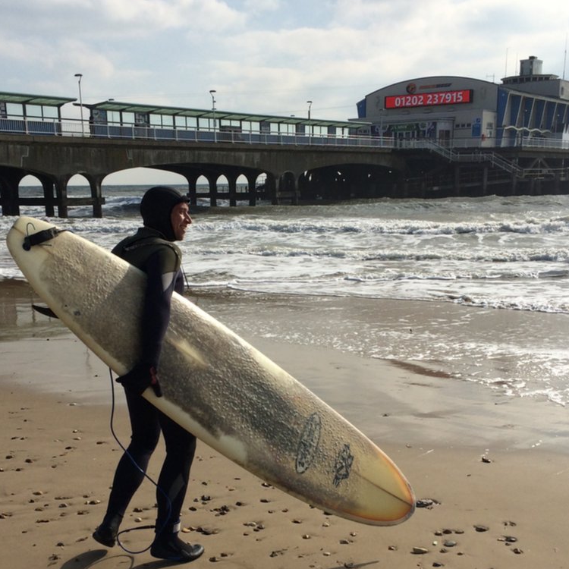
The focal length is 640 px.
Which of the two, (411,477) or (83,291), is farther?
(411,477)

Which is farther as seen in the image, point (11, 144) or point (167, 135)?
point (167, 135)

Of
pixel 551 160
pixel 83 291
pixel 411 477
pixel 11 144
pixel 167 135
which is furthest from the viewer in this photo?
pixel 551 160

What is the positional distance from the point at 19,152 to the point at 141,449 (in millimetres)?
26151

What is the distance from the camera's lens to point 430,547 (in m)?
2.96

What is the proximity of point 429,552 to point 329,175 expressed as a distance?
49704 millimetres

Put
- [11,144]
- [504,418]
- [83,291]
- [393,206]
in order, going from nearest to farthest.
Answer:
[83,291], [504,418], [11,144], [393,206]

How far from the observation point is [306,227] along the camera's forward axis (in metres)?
24.5

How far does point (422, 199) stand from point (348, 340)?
1581 inches

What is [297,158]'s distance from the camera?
3849 centimetres

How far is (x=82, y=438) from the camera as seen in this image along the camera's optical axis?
14.0 ft

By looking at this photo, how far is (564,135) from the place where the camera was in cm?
6293

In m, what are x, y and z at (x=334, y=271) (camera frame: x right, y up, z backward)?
(1.06, 0.29, -13.65)

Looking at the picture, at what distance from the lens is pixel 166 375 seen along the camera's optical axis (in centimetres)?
280

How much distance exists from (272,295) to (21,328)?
4153mm

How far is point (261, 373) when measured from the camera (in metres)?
3.06

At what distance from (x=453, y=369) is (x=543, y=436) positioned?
1.82m

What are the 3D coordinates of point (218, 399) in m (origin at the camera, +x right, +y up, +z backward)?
(-0.30, -0.51, -2.89)

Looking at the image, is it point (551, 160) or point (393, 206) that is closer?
point (393, 206)

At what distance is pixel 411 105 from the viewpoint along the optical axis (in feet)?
190

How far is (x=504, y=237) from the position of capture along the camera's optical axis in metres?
21.2

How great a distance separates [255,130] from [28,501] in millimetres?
35291

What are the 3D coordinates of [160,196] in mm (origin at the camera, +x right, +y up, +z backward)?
(-534, 378, -2732)
